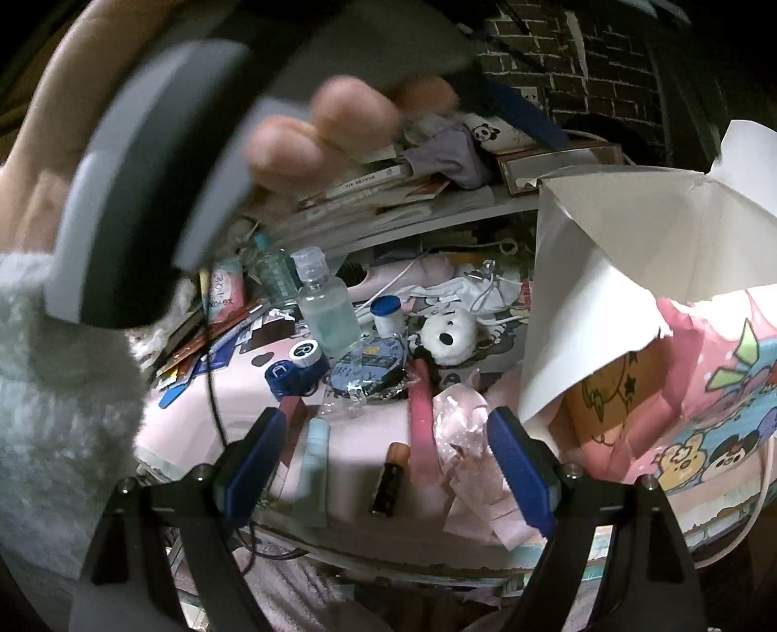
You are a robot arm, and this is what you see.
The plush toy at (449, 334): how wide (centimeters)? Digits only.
4.5
